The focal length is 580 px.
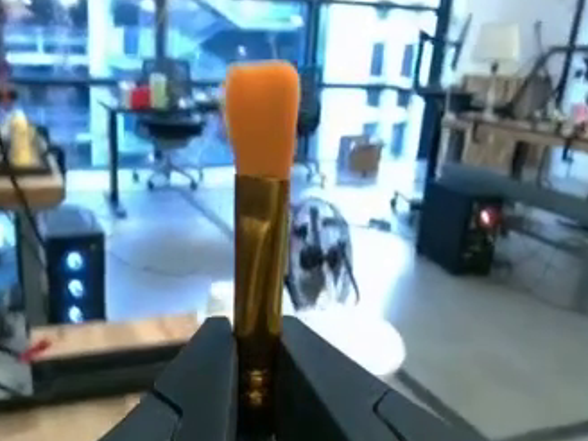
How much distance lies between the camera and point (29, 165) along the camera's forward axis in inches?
63.34

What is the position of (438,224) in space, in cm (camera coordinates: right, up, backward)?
(82.1, -3.0, -355.0)

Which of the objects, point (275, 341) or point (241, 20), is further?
point (241, 20)

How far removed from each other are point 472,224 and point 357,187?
179.6cm

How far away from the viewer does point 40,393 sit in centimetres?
56.0

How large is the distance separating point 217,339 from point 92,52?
4610 millimetres

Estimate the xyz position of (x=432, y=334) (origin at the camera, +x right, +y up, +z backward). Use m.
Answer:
(0.609, -0.511, -2.703)

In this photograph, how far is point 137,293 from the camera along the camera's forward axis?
271.7cm

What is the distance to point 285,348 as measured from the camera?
0.091 metres

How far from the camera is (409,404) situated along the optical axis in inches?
2.92

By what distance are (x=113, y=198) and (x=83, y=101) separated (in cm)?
82.0

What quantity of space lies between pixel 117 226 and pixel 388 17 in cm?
292.2

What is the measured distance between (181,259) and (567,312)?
6.543 feet

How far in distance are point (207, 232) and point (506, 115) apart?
76.09 inches

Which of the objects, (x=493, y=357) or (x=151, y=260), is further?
(x=151, y=260)

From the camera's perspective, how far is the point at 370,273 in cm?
337.5

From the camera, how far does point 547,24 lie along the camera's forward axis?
14.216 ft

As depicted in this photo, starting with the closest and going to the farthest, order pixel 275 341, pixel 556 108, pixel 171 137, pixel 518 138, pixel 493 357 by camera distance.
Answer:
1. pixel 275 341
2. pixel 493 357
3. pixel 518 138
4. pixel 556 108
5. pixel 171 137

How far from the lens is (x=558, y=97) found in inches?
143.04

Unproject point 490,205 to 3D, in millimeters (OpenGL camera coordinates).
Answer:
(1051, 78, -3370)

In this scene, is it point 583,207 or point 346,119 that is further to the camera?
point 346,119

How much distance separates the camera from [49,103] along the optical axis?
164.67 inches

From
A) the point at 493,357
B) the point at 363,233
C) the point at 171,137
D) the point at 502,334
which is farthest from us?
the point at 171,137
